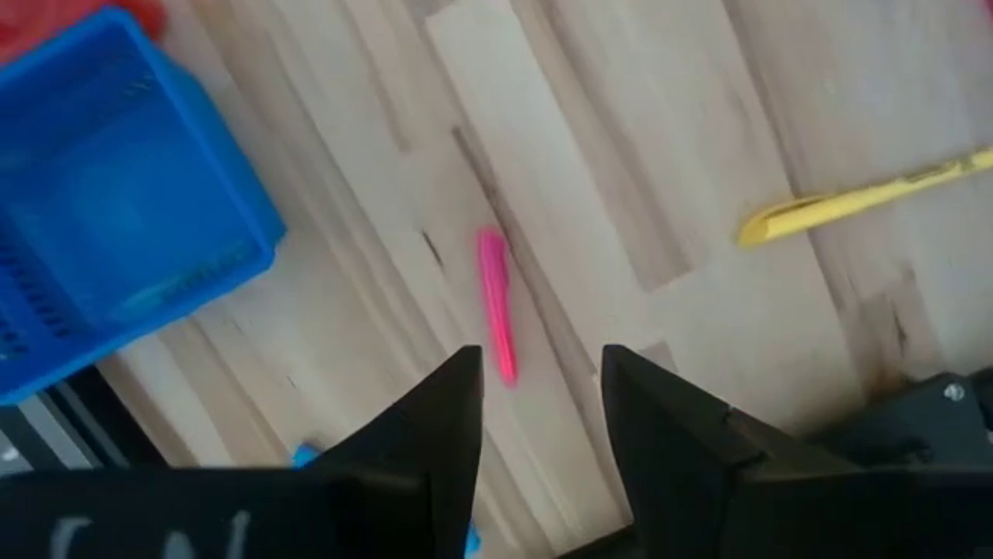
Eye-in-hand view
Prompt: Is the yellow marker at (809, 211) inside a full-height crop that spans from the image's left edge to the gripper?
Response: no

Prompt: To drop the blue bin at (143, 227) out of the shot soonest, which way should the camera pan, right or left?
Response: right

